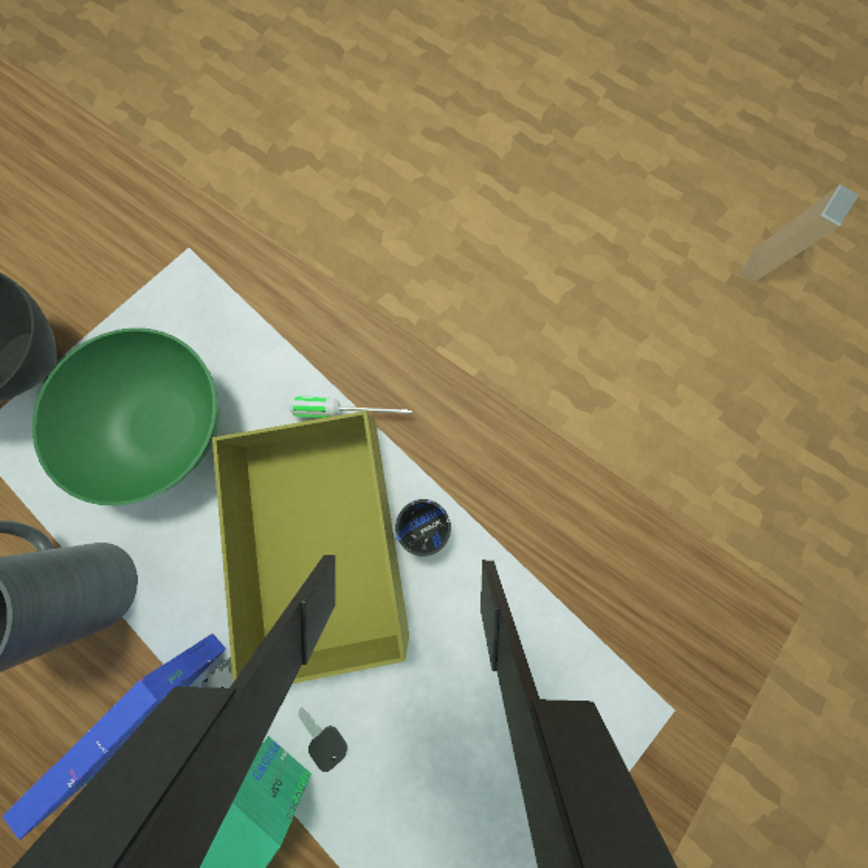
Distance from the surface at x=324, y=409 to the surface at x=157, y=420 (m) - 0.16 m
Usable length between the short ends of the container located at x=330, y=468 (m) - 0.19 m
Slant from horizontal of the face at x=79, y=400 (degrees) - 54°
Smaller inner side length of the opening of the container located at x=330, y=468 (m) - 0.12 m
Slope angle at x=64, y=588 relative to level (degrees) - 90°
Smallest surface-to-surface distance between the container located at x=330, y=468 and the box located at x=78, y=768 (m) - 0.03 m
